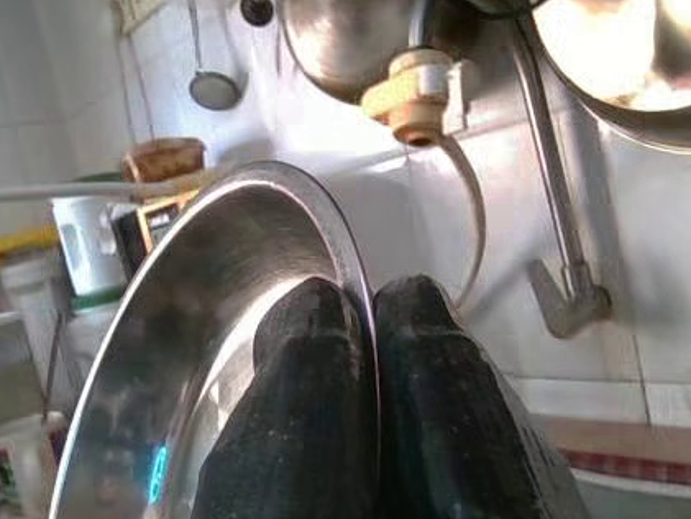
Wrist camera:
Tell me the distance from the camera to pixel (22,232).
Approximately 984 mm.
Pixel (557,178) from pixel (243,276), distance?
Approximately 418 mm.
Who's closer to the camera, pixel (288,349) or pixel (514,181)?
Pixel (288,349).
